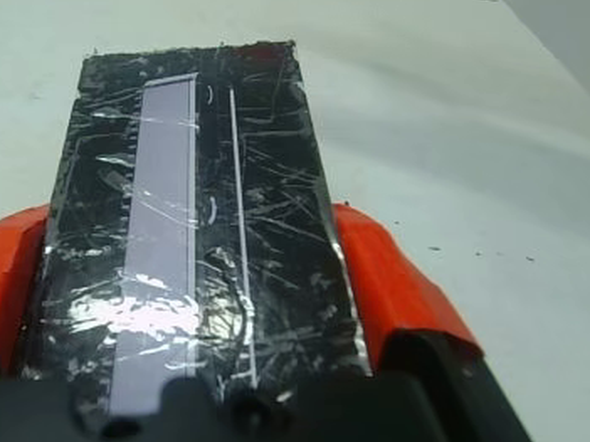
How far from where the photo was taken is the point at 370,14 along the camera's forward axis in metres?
0.346

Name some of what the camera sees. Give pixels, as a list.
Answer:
- lid (182, 128)

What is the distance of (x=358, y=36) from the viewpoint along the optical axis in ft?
1.023

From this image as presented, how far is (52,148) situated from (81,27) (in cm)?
9.1

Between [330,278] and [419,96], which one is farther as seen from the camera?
[419,96]

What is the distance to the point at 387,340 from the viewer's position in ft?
0.292

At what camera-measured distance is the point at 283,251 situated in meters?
0.104

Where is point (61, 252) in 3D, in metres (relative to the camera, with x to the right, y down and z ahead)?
(-0.048, 0.006, 0.097)

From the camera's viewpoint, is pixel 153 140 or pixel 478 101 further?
pixel 478 101

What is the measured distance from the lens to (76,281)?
9.3 centimetres

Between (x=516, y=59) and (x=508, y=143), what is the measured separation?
0.117m

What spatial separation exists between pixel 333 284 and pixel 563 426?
89 mm

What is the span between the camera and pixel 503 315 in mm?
172

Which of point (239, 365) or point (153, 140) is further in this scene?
point (153, 140)

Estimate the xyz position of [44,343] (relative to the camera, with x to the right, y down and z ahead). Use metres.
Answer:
(-0.045, 0.022, 0.084)

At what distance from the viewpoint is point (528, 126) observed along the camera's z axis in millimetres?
285

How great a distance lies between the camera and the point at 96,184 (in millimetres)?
111

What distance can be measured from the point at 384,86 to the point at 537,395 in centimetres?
16.6
